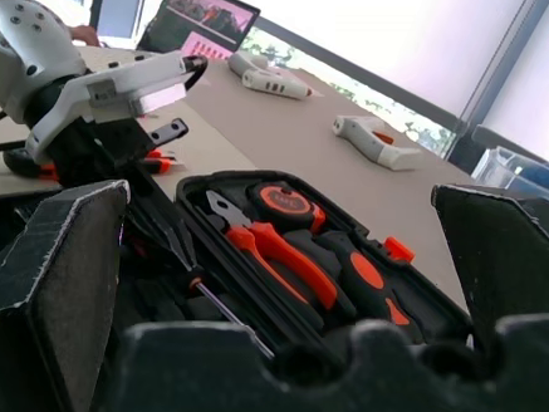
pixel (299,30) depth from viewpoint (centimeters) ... 114
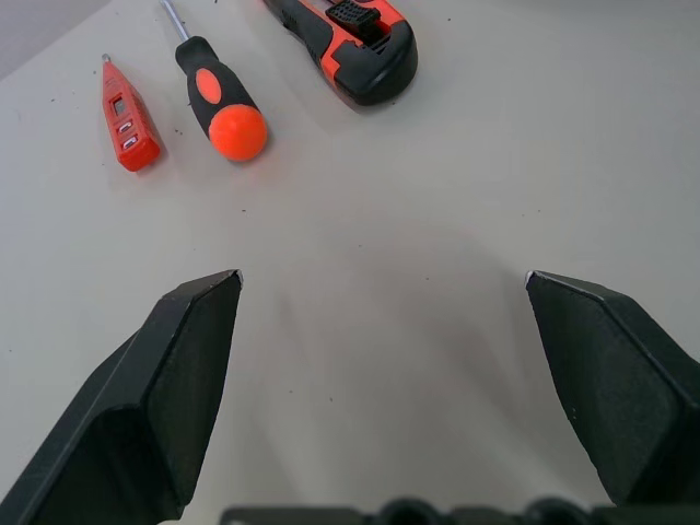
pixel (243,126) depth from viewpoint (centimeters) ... 16
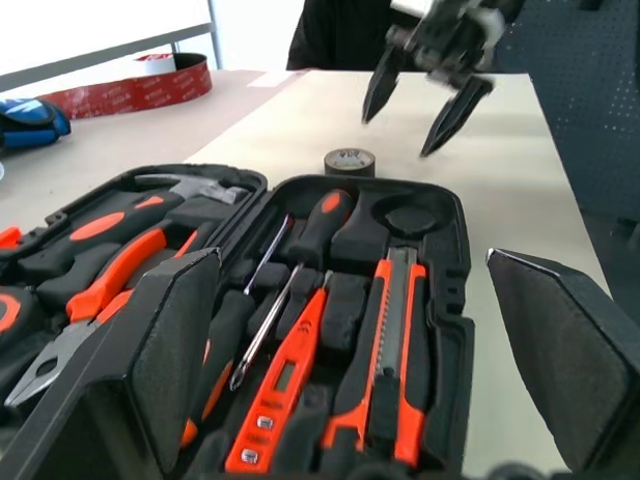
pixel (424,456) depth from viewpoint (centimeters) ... 15
